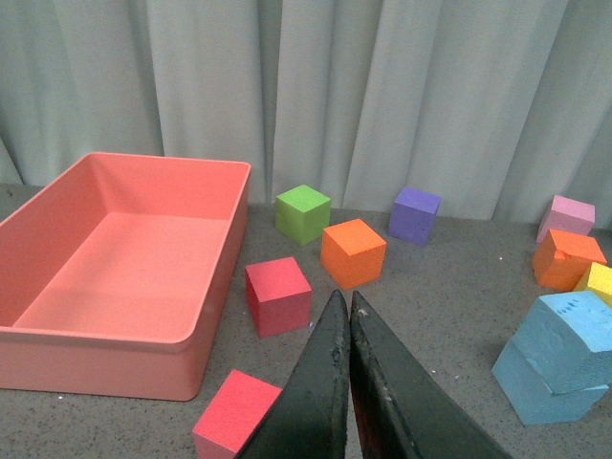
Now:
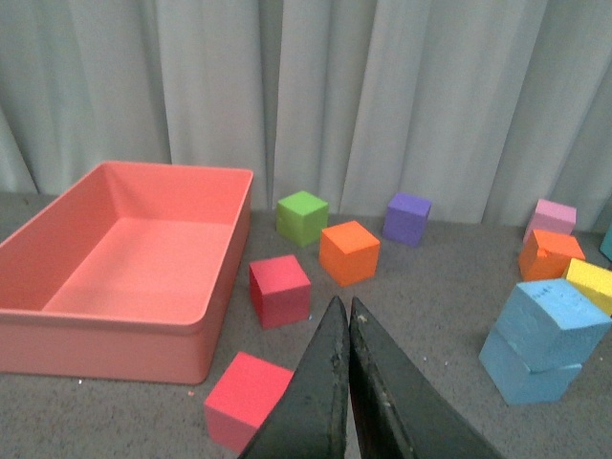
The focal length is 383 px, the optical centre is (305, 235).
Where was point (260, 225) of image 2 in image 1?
[258, 220]
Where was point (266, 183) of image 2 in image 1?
[265, 175]
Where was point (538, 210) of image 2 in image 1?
[554, 208]
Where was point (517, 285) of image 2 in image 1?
[540, 297]
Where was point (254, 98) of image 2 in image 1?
[252, 85]
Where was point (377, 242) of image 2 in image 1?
[382, 242]
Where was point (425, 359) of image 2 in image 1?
[434, 371]
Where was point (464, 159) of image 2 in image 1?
[476, 152]
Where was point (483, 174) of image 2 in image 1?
[496, 168]
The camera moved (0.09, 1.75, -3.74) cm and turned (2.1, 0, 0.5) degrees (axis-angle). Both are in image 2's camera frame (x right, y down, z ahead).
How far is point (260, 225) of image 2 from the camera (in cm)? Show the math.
Match in image 1: (258, 220)
Lens distortion: small
Corrected for the turn = (258, 220) rotated by (-2.1, 0, -0.5) degrees = (258, 234)
Parallax in y = 234 - 225 = 9 px, too small to triangulate
Estimated depth ~ 66.9 cm
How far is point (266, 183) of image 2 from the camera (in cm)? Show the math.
Match in image 1: (265, 175)
Lens distortion: small
Corrected for the turn = (265, 175) rotated by (-2.1, 0, -0.5) degrees = (265, 190)
Parallax in y = 190 - 183 = 7 px, too small to triangulate
Estimated depth ~ 69.2 cm
